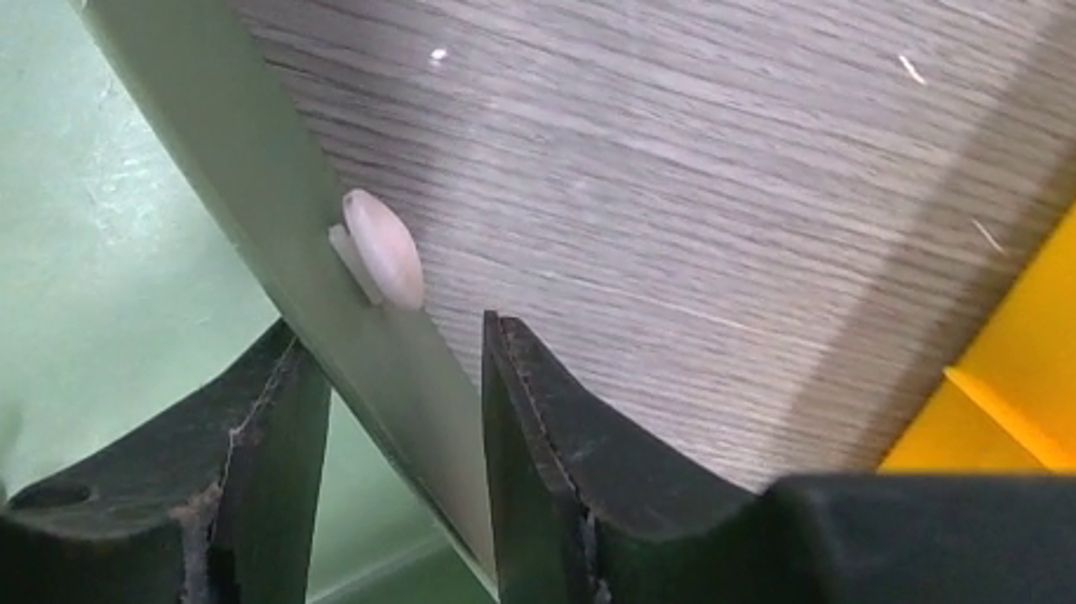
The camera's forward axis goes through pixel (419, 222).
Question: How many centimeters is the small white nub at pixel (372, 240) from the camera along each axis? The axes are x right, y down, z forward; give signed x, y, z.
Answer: -0.8, 0.3, 15.0

